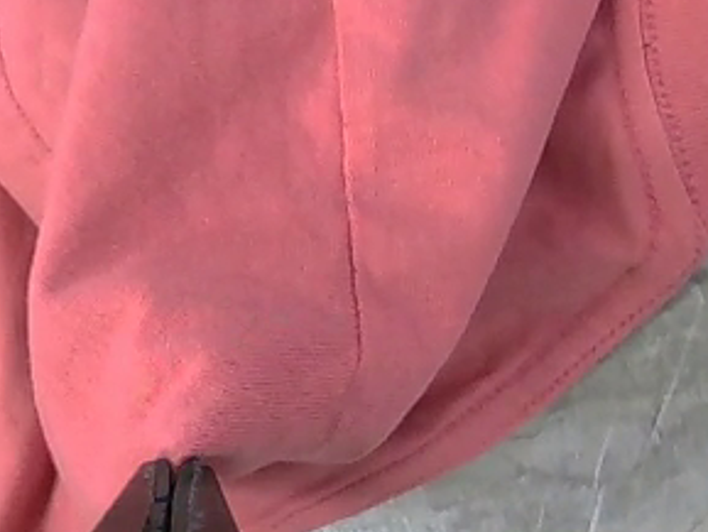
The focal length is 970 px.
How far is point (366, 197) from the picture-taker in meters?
0.192

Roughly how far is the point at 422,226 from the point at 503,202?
17 millimetres

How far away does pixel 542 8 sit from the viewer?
204 millimetres

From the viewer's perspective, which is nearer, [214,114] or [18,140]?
[214,114]

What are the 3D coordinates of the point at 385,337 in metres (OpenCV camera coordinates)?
(0.006, 0.013, 0.184)

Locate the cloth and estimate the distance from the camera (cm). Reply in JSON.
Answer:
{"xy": [265, 104], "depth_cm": 19.4}

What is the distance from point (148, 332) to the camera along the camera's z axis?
165 millimetres

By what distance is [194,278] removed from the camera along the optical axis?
0.573 feet

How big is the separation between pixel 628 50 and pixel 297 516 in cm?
13.1

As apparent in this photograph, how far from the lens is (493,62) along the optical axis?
0.655 ft

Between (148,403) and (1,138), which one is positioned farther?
(1,138)

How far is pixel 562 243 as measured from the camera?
21.9 cm

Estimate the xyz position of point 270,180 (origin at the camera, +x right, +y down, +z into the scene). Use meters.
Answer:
(-0.017, -0.017, 0.191)

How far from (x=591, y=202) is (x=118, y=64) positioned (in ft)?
0.345

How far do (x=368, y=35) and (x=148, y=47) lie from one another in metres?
0.043

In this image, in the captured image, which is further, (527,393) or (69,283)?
(527,393)

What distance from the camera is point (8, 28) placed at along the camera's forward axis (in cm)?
22.9

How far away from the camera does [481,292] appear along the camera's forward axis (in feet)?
0.647
